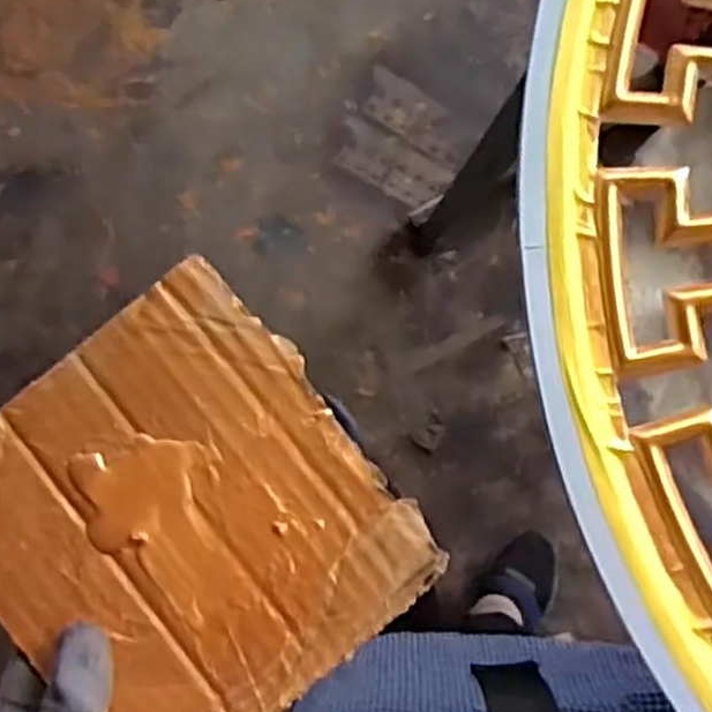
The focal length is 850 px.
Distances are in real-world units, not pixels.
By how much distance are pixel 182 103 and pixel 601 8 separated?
1.137m

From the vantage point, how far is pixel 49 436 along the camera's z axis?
334 millimetres

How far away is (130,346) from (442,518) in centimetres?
93.0

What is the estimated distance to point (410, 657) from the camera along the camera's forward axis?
61.8cm

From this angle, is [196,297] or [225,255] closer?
[196,297]

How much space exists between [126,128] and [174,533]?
125.1 cm

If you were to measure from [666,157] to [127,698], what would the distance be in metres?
0.332

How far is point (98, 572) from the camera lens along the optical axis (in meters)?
0.325

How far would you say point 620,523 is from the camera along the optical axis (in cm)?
37.4

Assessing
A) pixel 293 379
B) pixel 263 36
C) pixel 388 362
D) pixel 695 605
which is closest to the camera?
pixel 293 379

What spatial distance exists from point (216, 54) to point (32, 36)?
371 millimetres

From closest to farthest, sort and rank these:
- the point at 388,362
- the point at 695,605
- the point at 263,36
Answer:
the point at 695,605, the point at 388,362, the point at 263,36

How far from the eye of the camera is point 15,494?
1.082 feet

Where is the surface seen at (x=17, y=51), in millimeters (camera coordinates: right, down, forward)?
(-604, -541, 1546)

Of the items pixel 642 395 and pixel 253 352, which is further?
pixel 642 395

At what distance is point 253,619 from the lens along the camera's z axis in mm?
322

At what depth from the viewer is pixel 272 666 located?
0.319 meters

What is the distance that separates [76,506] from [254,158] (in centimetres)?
116.3

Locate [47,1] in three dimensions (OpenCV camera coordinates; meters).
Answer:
(-0.553, -0.633, 1.561)

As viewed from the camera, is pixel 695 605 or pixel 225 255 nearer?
pixel 695 605

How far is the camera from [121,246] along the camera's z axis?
1417mm

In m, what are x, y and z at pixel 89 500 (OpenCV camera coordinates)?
(-0.105, 0.057, 0.329)

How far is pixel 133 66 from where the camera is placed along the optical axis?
1.461 m
